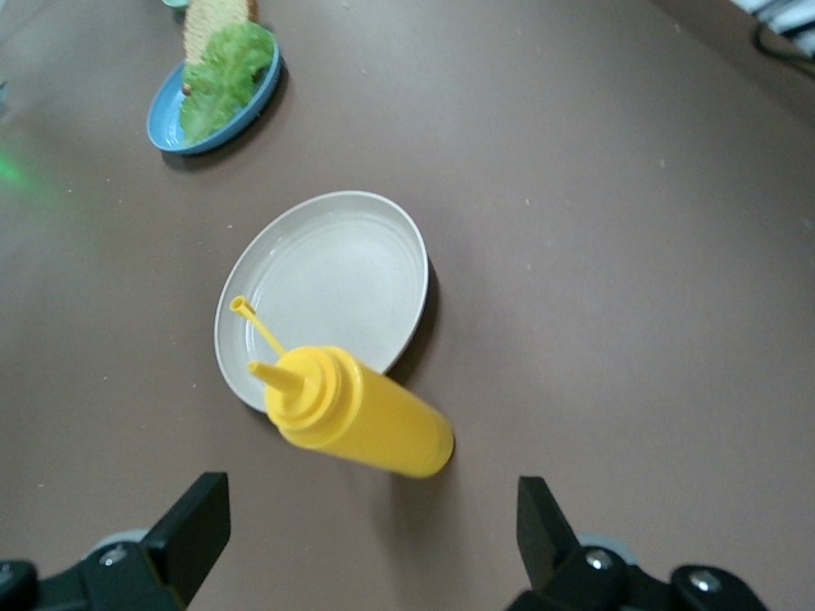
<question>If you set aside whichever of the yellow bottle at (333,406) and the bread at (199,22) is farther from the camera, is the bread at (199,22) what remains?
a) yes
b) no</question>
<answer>b</answer>
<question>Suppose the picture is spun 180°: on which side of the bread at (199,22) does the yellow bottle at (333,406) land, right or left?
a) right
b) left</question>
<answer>b</answer>
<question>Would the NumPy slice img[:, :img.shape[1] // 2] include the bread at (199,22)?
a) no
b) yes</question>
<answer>b</answer>
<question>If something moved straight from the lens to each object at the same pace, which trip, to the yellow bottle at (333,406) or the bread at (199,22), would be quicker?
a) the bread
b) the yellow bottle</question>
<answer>b</answer>
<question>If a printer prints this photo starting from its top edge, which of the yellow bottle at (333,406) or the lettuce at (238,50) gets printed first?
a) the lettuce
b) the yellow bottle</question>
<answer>a</answer>
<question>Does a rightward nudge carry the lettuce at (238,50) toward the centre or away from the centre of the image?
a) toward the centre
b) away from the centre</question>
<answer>a</answer>
